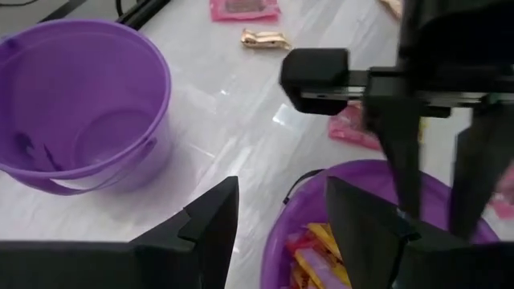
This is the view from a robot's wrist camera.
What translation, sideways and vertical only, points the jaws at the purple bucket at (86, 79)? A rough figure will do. Go 19 cm to the left and 3 cm up.
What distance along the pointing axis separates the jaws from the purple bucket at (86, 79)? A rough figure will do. 17 cm more.
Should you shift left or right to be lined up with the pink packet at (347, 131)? Right, judging by the image.
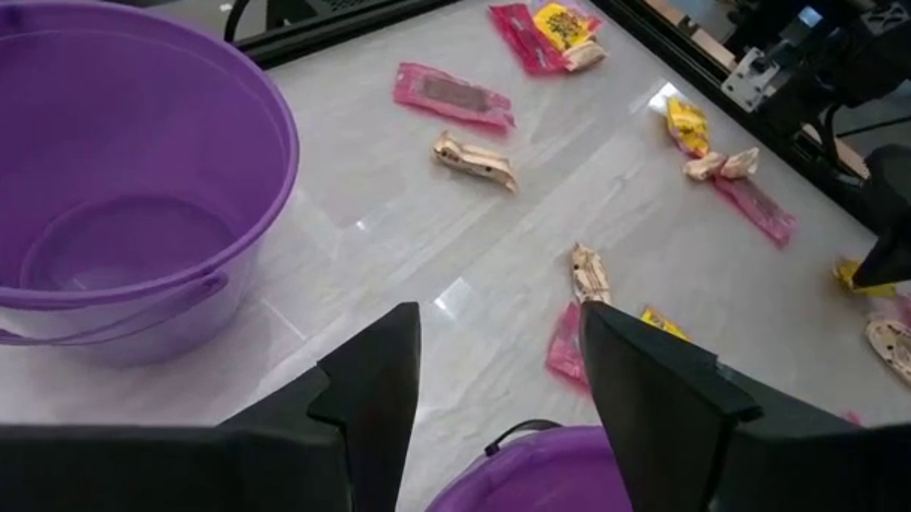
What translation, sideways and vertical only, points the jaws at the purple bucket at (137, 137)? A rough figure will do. Go 18 cm to the left and 2 cm up.
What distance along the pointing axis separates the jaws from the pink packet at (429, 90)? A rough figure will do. 36 cm more.
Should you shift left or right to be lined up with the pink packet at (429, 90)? Left, judging by the image.
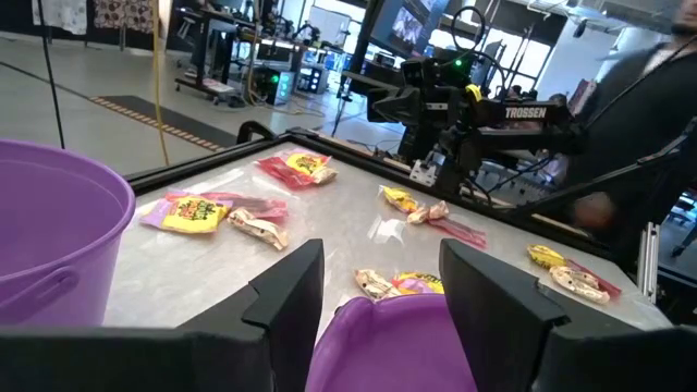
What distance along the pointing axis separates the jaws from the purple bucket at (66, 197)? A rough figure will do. 11 cm more.
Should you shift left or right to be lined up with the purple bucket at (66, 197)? Left, judging by the image.
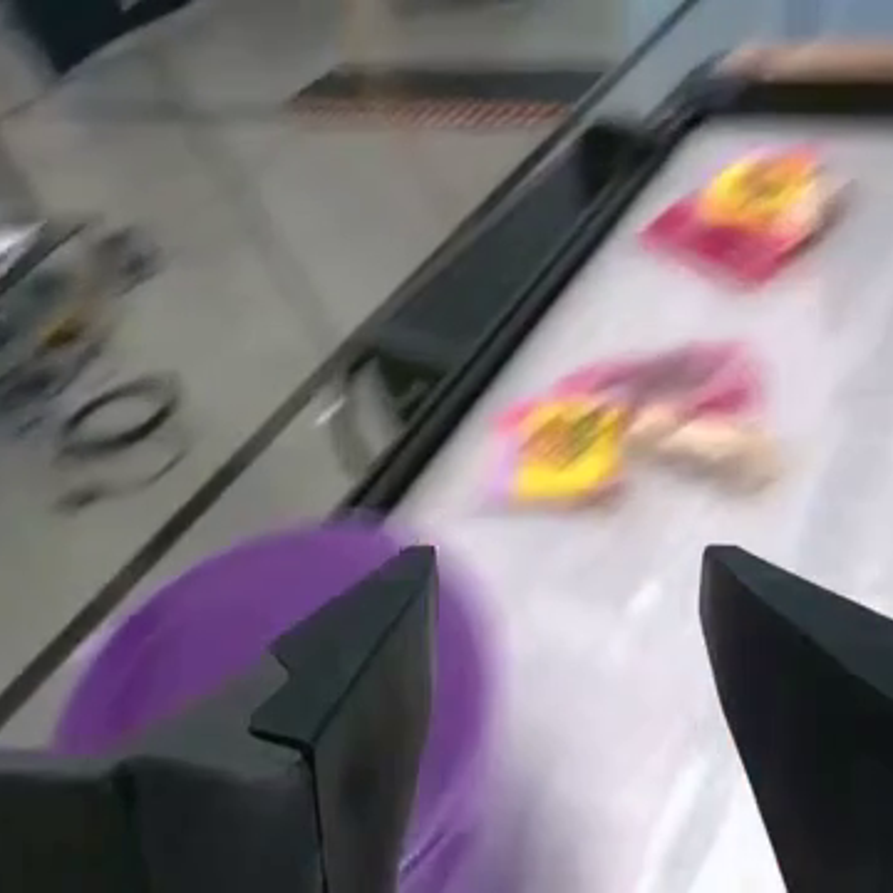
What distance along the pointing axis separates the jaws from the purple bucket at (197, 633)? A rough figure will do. 16 cm more.
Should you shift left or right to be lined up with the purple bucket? Left, judging by the image.
